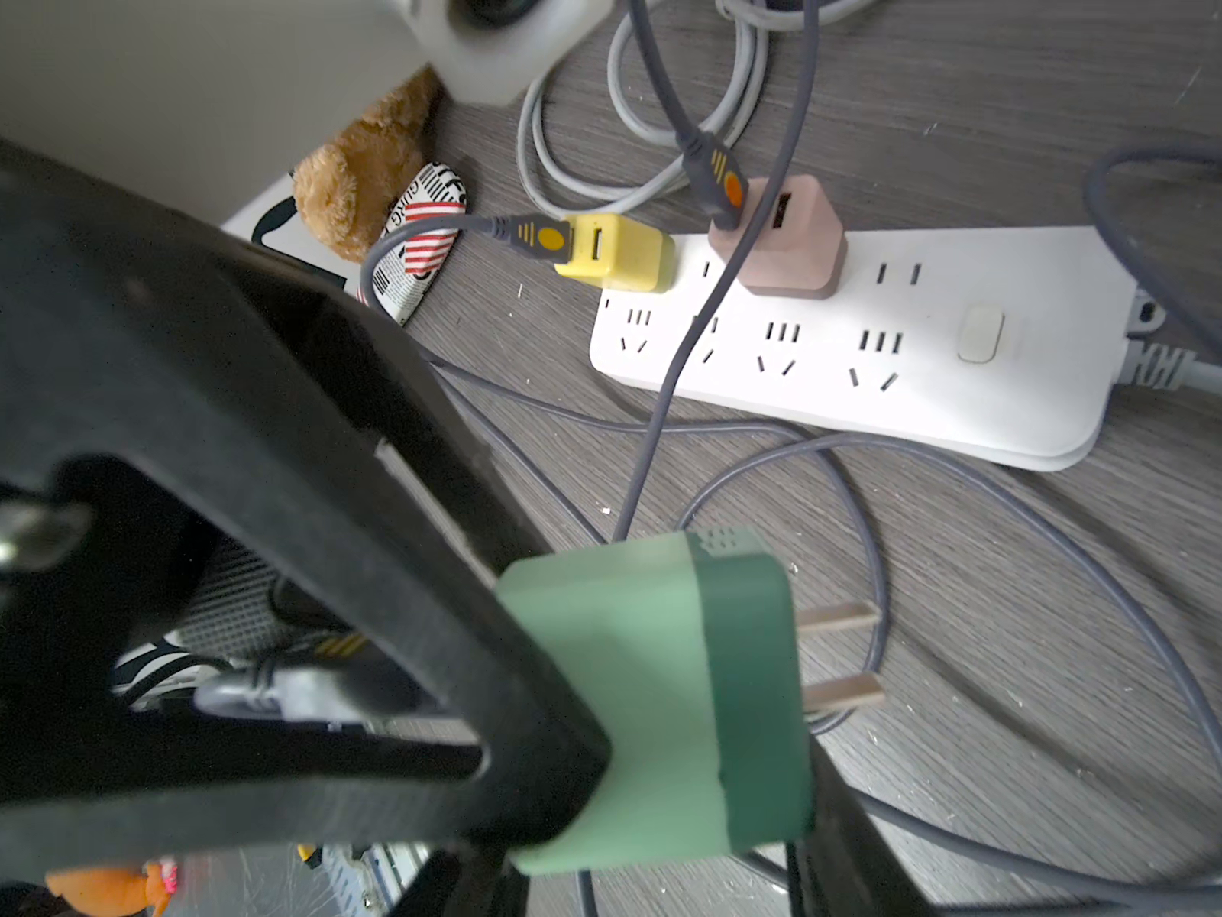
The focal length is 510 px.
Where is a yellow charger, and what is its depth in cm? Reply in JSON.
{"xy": [622, 250], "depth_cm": 22.5}
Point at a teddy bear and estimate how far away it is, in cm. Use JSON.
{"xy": [357, 173], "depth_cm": 41.0}
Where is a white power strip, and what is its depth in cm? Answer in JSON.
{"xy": [962, 345], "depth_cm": 18.1}
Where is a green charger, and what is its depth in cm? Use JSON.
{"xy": [662, 622], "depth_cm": 6.8}
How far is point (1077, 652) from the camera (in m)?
0.179
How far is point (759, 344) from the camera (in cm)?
23.0
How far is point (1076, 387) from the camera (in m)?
0.162
